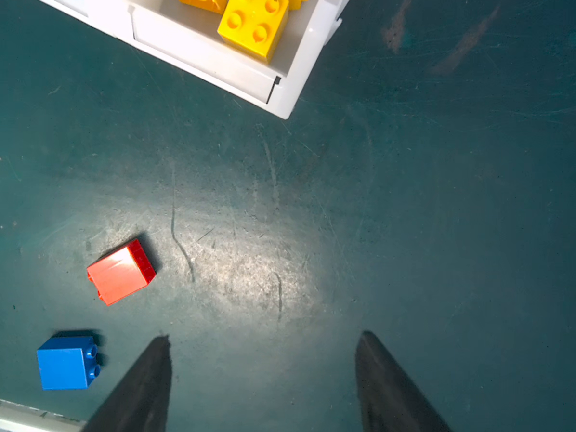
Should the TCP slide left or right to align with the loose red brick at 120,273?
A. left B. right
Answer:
A
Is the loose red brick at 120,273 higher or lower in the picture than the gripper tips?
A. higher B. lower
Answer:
A
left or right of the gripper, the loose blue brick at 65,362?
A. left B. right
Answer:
A
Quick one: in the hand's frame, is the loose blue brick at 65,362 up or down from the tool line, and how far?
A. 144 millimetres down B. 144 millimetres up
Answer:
A
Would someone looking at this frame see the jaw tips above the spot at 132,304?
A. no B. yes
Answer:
A
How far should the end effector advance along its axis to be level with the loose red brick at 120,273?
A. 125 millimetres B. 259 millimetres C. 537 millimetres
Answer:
A
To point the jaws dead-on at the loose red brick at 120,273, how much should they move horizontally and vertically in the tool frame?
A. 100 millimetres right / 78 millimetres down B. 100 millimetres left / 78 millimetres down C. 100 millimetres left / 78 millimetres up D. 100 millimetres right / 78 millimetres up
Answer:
B
